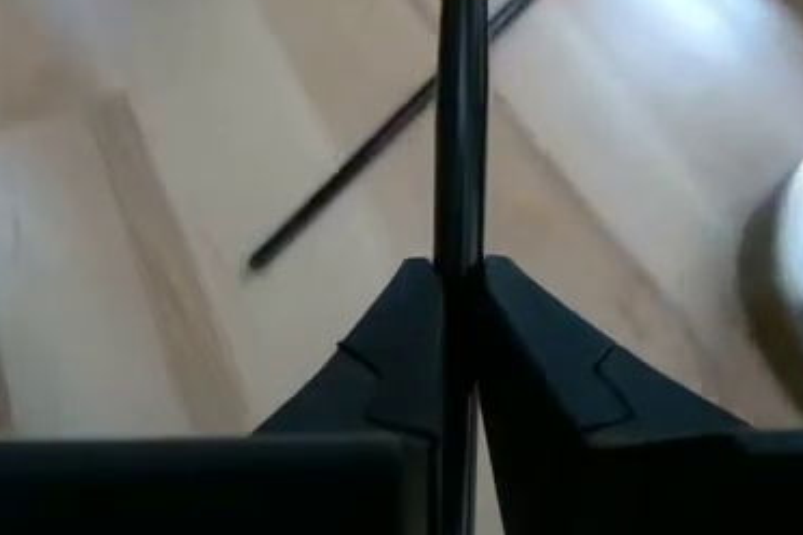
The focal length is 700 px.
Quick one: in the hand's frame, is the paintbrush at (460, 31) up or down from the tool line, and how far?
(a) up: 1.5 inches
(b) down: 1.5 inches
(a) up: 1.5 inches
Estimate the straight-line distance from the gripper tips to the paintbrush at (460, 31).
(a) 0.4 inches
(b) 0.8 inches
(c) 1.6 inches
(c) 1.6 inches
